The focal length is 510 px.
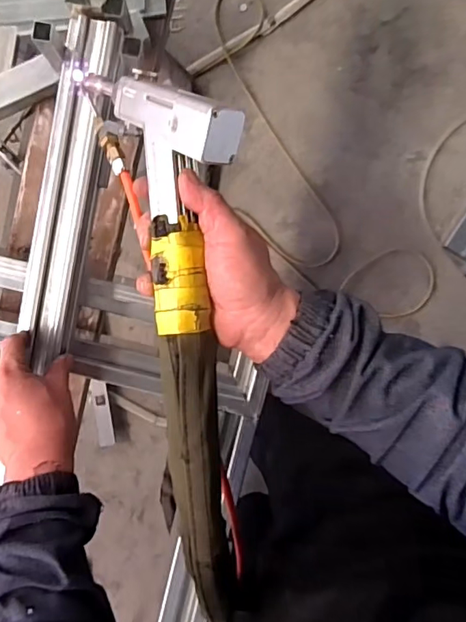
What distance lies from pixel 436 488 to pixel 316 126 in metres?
1.106

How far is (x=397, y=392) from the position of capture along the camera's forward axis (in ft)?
1.316

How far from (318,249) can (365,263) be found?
0.128m

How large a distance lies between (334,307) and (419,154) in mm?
1126

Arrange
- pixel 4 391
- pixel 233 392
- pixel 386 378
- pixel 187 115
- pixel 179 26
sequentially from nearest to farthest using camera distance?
pixel 187 115, pixel 386 378, pixel 4 391, pixel 233 392, pixel 179 26

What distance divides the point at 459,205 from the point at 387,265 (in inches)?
9.11

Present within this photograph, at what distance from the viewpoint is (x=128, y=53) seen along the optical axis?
461 millimetres

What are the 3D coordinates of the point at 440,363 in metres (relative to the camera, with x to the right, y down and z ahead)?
(0.148, 0.036, 0.411)

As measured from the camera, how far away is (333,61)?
131.6cm

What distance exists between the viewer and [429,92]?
1.357 metres

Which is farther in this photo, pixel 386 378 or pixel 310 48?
pixel 310 48

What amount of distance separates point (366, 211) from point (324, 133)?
0.229 metres

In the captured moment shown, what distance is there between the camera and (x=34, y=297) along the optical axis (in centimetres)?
52.7

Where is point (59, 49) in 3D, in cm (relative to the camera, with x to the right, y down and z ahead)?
(-18.6, -28.0, 50.1)

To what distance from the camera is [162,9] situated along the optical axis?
24.68 inches

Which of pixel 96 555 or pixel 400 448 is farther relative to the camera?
pixel 96 555

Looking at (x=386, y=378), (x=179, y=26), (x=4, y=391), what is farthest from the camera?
(x=179, y=26)

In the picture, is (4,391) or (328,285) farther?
(328,285)

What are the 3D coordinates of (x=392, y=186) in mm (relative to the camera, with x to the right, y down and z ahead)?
(398, -331, 1384)

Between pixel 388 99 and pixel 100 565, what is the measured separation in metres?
1.450

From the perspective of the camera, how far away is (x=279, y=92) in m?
1.309

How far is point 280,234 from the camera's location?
4.526 ft

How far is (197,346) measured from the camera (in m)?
0.394
